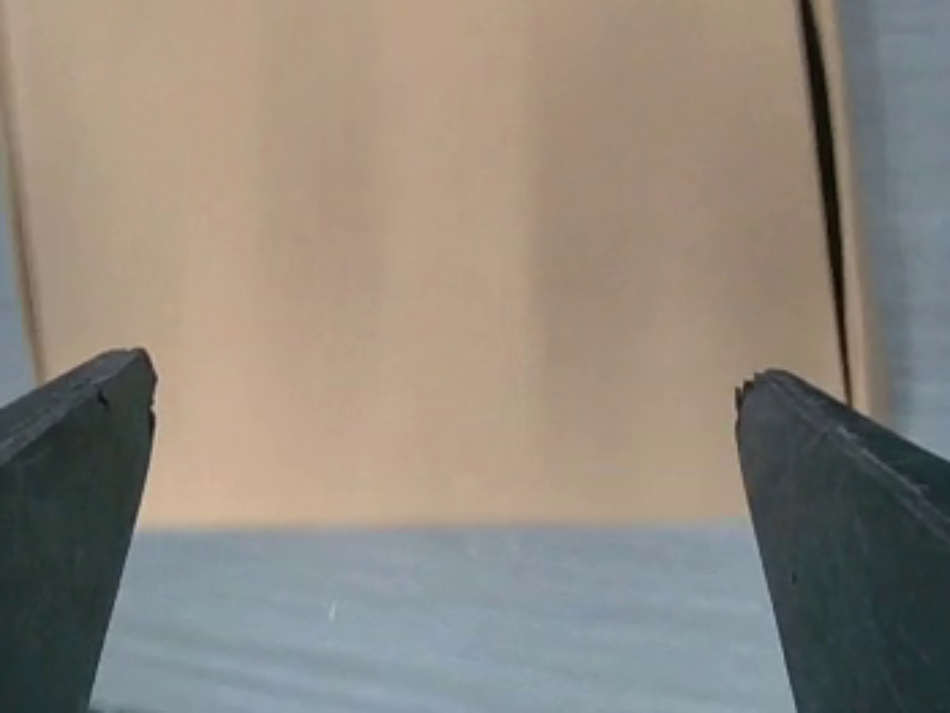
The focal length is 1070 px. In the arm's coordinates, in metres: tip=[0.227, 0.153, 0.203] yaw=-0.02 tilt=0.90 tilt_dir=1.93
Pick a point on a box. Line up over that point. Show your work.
Box: at (417, 148)
Spot straight below the gripper: (671, 300)
Error right in the image ≈ -0.070 m
Error up in the image ≈ 0.038 m
Image right, in the arm's axes = (cos(yaw), sin(yaw)) = (cos(-0.02), sin(-0.02)) = (1.000, -0.020)
Image up, in the arm's axes = (-sin(yaw), cos(yaw)) = (0.020, 1.000)
Move = error right × image right + error up × image up = -0.070 × (1.000, -0.020) + 0.038 × (0.020, 1.000) = (-0.069, 0.039) m
Goal = tip + move = (0.227, 0.153) + (-0.069, 0.039) = (0.158, 0.192) m
Length of the move = √((-0.069)² + 0.039²) = 0.079 m
Lined up before the move (within 0.02 m)? 0.079 ≥ 0.02, so no
